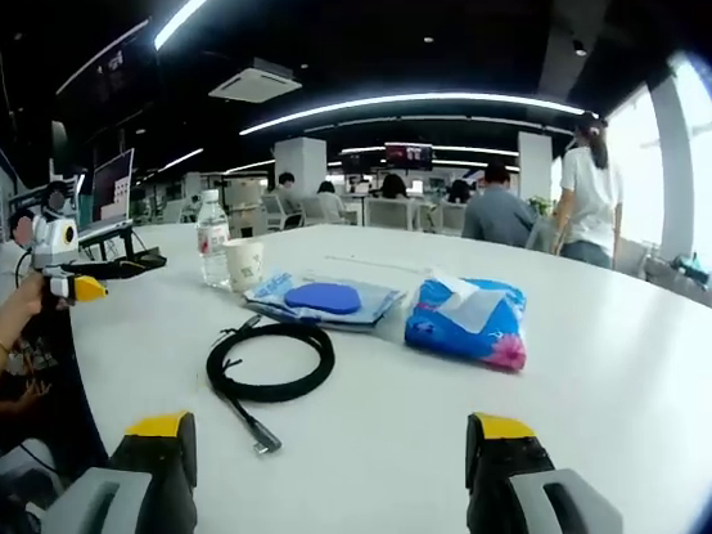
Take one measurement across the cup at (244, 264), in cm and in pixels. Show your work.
True size ≈ 5.6 cm
Edge pixels: (228, 267), (261, 261)
Apparent size = √((261 - 228)² + (267 - 261)²) = 34 px
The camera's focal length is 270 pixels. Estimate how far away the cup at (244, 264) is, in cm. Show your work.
Distance from the camera = focal length · true size / apparent size = 270 · 5.6 / 34 = 44.5 cm
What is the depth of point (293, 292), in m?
0.395
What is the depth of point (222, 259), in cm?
46.9
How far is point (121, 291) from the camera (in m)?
0.497
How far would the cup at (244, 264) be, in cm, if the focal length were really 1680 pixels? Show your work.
Distance from the camera = focal length · true size / apparent size = 1680 · 5.6 / 34 = 276.7 cm
